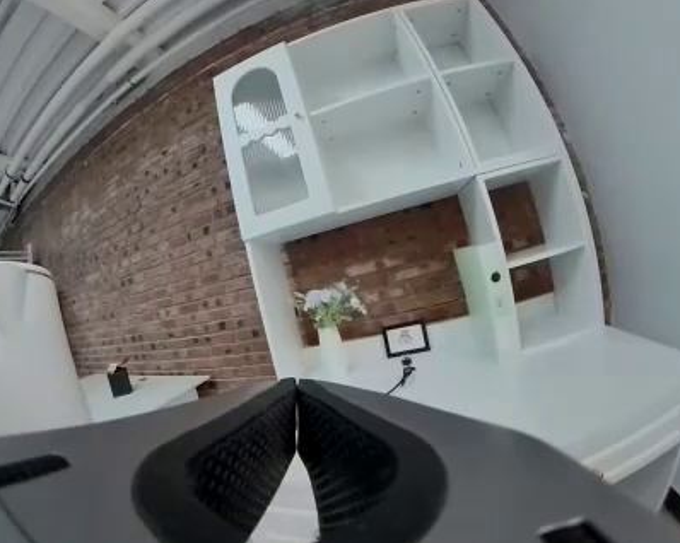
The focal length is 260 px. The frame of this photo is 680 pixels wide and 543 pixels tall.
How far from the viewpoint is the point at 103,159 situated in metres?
1.294

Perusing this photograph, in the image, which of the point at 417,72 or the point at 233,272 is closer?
the point at 417,72

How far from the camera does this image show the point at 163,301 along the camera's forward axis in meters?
1.226

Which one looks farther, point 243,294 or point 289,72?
point 243,294

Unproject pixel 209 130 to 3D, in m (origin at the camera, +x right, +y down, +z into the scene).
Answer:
(-0.667, -0.745, 1.127)

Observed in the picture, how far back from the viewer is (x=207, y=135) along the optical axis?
1129 mm

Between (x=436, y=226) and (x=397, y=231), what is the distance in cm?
15.3

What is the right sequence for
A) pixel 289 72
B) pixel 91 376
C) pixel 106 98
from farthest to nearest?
pixel 91 376, pixel 106 98, pixel 289 72

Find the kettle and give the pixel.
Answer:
(4,342)

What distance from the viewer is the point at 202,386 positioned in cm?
120.5

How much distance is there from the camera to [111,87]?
104.0cm

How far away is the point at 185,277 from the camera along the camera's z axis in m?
1.188

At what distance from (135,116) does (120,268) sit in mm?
1051

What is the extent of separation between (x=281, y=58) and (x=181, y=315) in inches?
50.11

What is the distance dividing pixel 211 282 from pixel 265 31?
4.646 ft

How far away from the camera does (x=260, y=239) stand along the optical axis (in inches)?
31.90

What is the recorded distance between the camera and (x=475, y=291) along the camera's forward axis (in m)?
0.758

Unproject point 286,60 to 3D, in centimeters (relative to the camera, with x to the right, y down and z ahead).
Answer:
(-15.7, -71.0, 69.9)
